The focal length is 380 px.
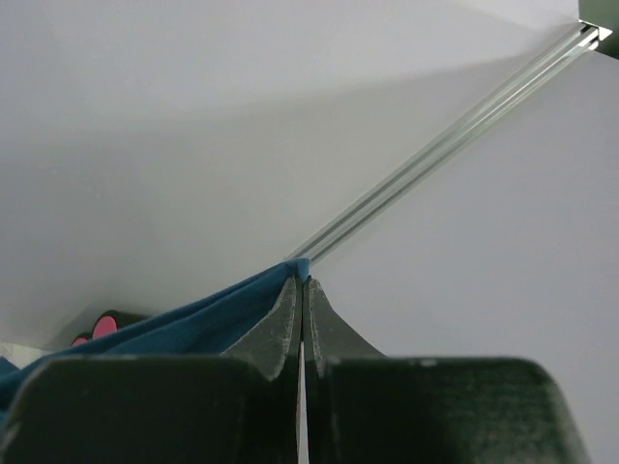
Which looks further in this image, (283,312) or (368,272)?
(368,272)

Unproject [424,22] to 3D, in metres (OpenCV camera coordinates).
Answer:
(0.143, -0.258, 0.460)

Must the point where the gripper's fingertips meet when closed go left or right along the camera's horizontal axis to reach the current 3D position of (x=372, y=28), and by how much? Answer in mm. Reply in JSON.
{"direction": "right", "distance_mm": 79}

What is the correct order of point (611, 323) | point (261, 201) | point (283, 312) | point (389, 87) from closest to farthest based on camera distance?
point (283, 312) → point (611, 323) → point (389, 87) → point (261, 201)

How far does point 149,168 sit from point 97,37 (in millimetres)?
149

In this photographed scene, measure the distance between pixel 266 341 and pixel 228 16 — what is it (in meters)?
0.391

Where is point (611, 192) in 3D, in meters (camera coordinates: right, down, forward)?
(0.363, -0.048, 0.446)

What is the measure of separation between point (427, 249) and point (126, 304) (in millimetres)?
474

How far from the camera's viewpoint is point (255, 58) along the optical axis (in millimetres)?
418

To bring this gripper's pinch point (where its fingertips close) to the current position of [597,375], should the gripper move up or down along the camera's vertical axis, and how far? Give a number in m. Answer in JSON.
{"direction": "down", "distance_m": 0.126}

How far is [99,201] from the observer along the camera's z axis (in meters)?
0.463

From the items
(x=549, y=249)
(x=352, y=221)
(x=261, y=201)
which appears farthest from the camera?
(x=352, y=221)

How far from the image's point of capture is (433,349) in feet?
1.585

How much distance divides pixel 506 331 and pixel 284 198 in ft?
1.114

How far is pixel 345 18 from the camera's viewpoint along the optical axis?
1.395 feet

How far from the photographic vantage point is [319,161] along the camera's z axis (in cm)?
54.2

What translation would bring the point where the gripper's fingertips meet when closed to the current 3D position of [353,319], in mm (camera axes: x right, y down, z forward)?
(70, 108, 412)

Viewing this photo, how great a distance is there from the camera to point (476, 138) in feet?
1.890

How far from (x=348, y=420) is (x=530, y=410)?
0.049 feet

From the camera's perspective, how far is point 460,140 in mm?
578

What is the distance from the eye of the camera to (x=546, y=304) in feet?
1.424

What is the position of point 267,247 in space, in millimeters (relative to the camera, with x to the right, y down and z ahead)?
(-66, 25, 621)

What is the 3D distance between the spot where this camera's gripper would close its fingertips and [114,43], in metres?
0.348

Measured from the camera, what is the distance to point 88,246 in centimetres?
50.1

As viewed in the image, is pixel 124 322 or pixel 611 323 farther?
pixel 124 322

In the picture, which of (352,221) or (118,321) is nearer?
(118,321)

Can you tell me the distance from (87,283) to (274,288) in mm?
484
